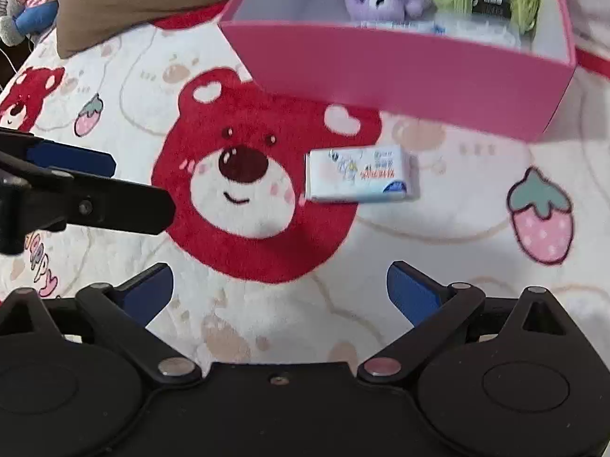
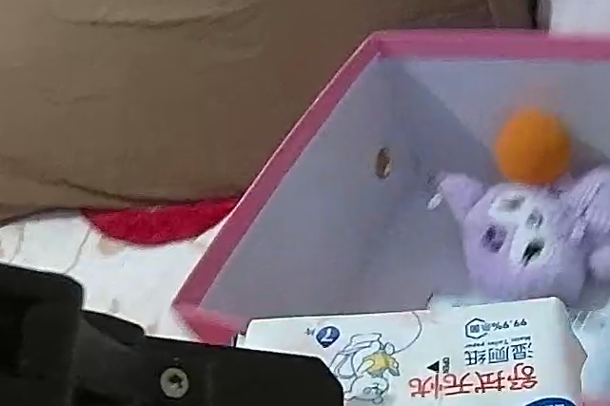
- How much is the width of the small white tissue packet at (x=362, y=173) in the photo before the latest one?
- About 47 mm.
